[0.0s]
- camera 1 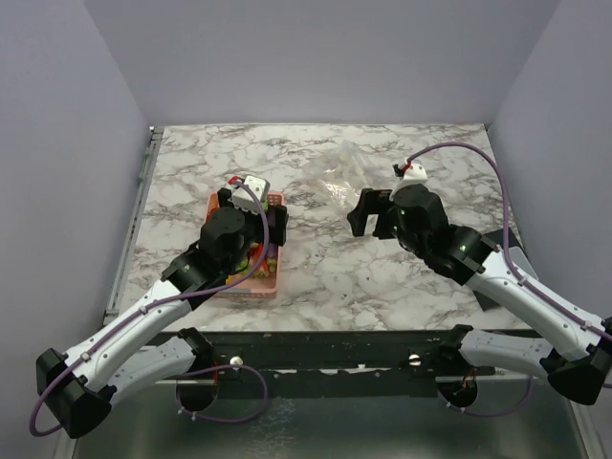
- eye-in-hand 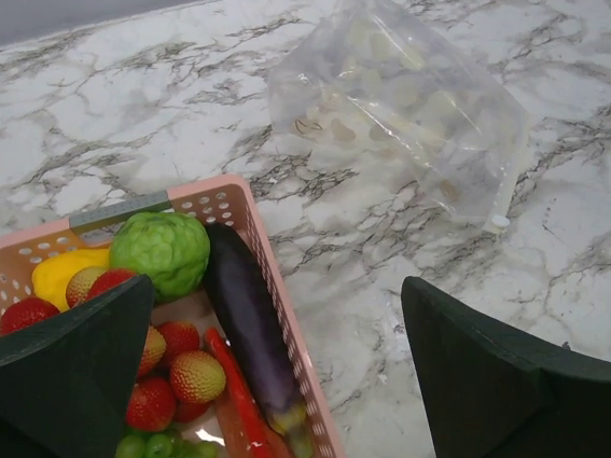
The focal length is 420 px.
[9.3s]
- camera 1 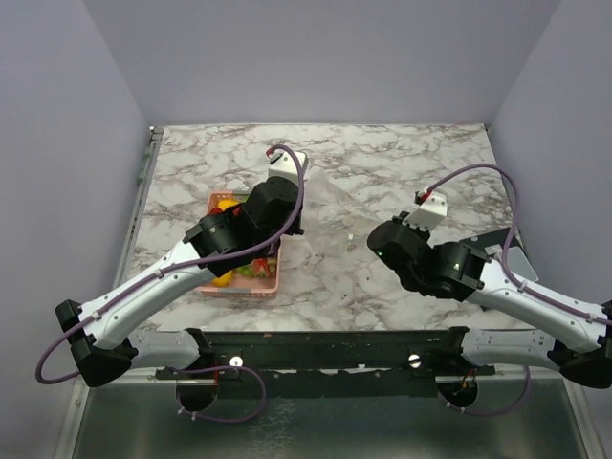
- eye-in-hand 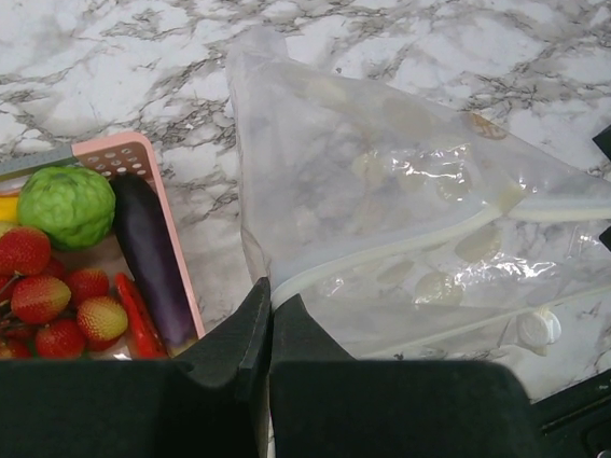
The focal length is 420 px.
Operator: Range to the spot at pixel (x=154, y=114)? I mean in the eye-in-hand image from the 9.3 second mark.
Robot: Depth: 45.8 cm.
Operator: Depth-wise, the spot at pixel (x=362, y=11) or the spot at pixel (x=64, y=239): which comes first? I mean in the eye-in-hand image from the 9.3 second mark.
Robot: The spot at pixel (x=64, y=239), I think.
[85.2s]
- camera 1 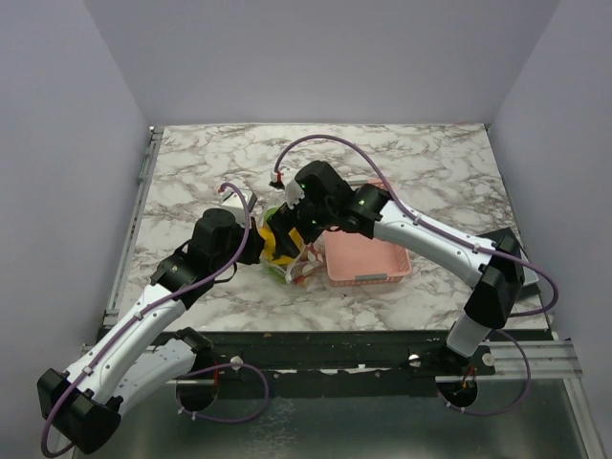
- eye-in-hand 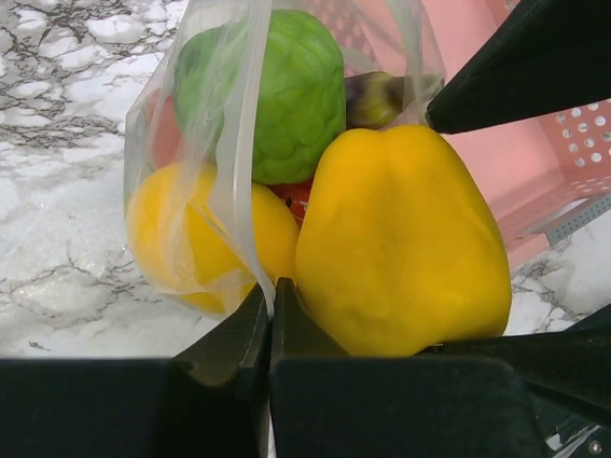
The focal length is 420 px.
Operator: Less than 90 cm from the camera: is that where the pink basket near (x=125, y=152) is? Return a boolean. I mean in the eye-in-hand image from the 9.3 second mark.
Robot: true
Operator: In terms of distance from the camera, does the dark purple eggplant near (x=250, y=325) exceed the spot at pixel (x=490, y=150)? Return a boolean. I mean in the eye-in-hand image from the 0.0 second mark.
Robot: false
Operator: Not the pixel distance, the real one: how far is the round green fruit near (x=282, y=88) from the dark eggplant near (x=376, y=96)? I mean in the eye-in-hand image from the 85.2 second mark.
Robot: Best guess: 6.1 cm.
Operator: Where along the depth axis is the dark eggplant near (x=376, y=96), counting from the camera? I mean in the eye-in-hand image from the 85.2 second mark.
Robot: The depth is 19.3 cm.
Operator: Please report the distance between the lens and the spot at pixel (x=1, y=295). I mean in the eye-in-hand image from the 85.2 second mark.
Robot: Close to 26.8 cm.
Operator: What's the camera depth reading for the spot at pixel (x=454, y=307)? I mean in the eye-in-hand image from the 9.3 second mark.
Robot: Estimated at 21.0 cm.
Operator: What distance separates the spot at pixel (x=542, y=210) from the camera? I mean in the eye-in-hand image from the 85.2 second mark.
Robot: 37.3 cm.
